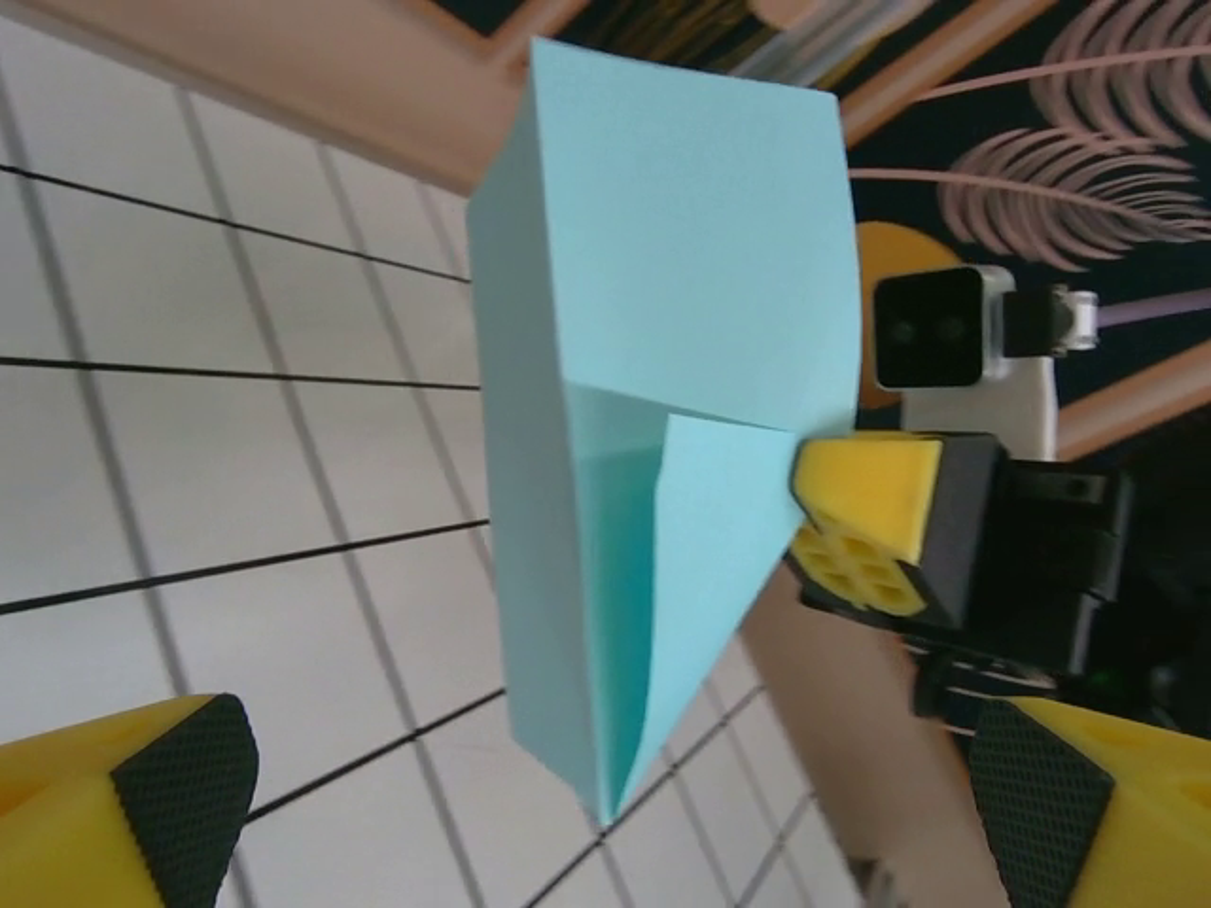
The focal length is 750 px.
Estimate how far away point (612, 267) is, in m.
0.188
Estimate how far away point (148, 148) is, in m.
0.401
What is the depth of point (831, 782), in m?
0.738
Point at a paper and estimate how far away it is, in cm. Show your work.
Position in the image: (644, 341)
Edge pixels: (648, 64), (695, 692)
Apparent size = sqrt((695 - 648)^2 + (692 - 64)^2) = 630 px
True size ≈ 16.4 cm
Distance = focal length * true size / apparent size = 750 * 16.4 / 630 = 19.5 cm
